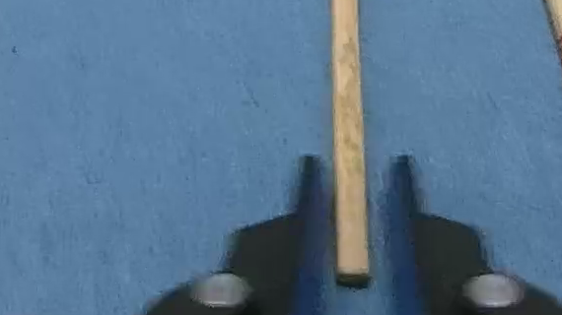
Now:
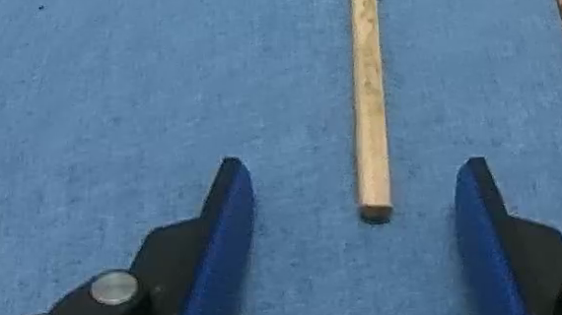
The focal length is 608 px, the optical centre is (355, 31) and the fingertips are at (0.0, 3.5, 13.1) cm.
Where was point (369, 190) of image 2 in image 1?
[347, 258]
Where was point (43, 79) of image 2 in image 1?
[26, 129]
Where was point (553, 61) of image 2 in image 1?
[548, 105]
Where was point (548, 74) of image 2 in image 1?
[543, 119]
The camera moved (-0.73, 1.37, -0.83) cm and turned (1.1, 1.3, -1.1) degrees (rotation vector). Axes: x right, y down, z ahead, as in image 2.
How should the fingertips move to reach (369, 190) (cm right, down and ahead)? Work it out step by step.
Match in image 1: (347, 258)
Lens distortion: too large to triangulate
Depth ≈ 12.5 cm
Right of the camera = (x - centre x) × depth / focal length = (369 - 355) × 12.5 / 608 = 0.3 cm
Down from the camera = (y - centre y) × depth / focal length = (190 - 31) × 12.5 / 608 = 3.3 cm
From the fingertips = (right, down, depth) - fingertips = (0.3, 3.3, 12.5) - (0.0, 3.5, 13.1) = (0.3, -0.2, -0.6) cm
Would closing now pinch that exact spot? yes
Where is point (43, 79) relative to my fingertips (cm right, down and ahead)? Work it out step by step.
Match in image 1: (26, 129)
Lens distortion: too large to triangulate
Depth ≈ 14.3 cm
Right of the camera ≈ -8.1 cm
Down from the camera ≈ 1.2 cm
From the fingertips = (right, down, depth) - fingertips = (-8.1, 1.2, 14.3) - (0.0, 3.5, 13.1) = (-8.1, -2.3, 1.2) cm
Would closing now pinch that exact spot? no
